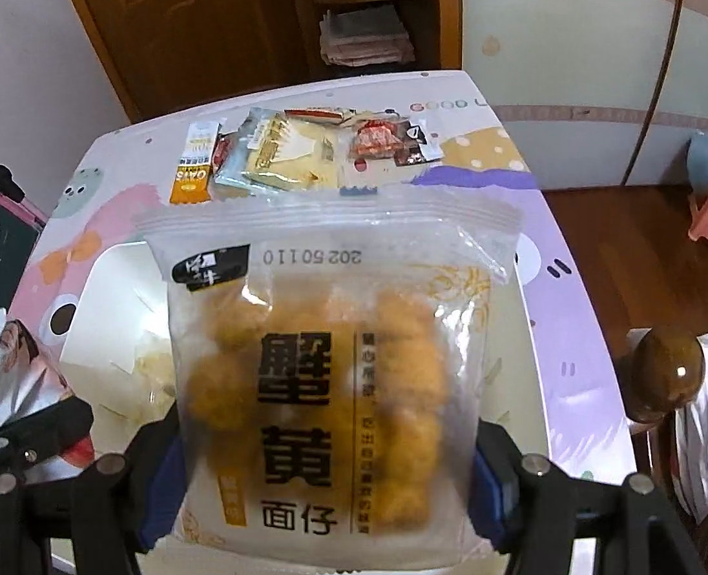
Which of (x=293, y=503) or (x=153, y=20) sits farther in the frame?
(x=153, y=20)

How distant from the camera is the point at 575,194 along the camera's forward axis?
1266 mm

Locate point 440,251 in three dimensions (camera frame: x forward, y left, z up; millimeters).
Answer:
(92, -21, 9)

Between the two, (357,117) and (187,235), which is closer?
(187,235)

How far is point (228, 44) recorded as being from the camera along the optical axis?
1291 mm

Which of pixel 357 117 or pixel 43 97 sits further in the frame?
pixel 43 97

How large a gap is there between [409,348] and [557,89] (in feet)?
3.84

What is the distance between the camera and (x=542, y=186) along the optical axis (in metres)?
1.24

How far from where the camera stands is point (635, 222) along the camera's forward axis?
117.6 cm

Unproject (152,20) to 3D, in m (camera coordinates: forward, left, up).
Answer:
(1.128, 0.764, 1.049)

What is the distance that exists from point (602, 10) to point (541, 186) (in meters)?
0.67

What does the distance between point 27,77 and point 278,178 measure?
3.933 ft

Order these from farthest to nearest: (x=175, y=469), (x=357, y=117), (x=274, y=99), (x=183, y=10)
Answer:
(x=183, y=10)
(x=274, y=99)
(x=357, y=117)
(x=175, y=469)

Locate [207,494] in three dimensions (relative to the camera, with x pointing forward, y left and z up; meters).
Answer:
(0.086, 0.036, -0.053)

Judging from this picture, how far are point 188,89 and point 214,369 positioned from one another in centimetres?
173.0

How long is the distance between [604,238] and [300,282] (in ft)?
4.57

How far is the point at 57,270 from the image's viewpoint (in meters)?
0.40

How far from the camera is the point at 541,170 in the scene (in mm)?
1182

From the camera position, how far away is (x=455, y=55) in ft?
2.72

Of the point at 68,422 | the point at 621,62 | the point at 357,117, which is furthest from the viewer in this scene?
the point at 621,62

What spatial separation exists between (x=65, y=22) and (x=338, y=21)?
1045mm

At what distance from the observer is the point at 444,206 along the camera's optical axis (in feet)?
0.32

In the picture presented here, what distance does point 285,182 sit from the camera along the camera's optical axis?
14.45 inches
